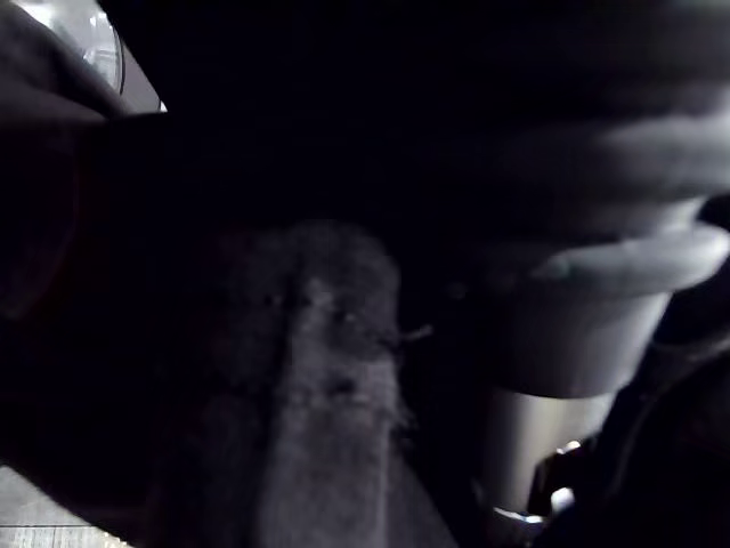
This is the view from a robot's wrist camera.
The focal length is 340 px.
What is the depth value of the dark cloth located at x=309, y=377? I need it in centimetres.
7.6 cm
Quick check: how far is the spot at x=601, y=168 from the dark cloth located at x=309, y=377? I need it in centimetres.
6.6 cm
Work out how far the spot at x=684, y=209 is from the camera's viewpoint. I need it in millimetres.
58 mm
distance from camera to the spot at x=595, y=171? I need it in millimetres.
54 mm
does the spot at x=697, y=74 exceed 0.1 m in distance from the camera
no
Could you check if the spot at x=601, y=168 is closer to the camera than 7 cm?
yes
